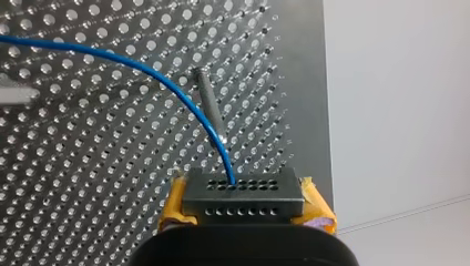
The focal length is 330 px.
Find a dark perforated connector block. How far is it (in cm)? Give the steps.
Location: (263, 201)
Edge pixels: (184, 196), (302, 196)
Size in the image = 302 - 184 = 118 px
Real size ~ 4.0 cm
Distance from the camera = focal length * real size / size in the image = 330 * 4.0 / 118 = 11.2 cm
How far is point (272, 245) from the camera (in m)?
0.080
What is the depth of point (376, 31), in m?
1.032
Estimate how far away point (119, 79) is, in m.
0.331
